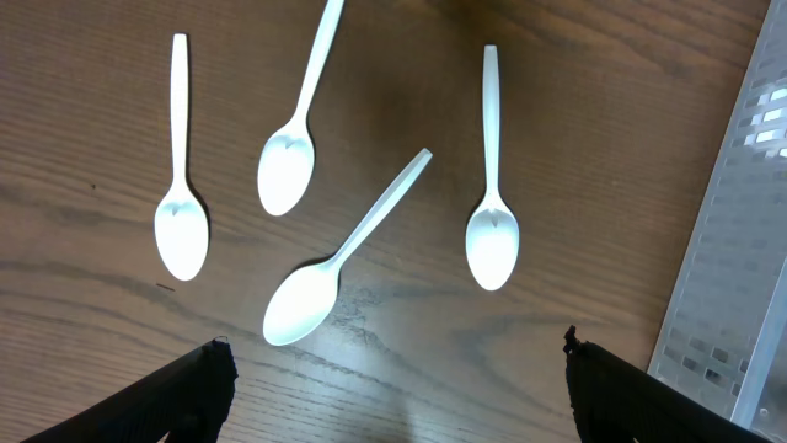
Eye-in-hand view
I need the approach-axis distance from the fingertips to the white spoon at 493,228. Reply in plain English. The forward offset of the white spoon at 493,228 from the gripper's fingertips along the approach axis is 17.9 centimeters.
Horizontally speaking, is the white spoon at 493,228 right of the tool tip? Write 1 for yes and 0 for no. 1
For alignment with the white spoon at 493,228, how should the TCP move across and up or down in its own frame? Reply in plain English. To center the white spoon at 493,228 on the tool axis, the gripper moves 6.9 centimeters right and 5.5 centimeters down.
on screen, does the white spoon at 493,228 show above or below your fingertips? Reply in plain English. The white spoon at 493,228 appears above the fingertips in the photo.
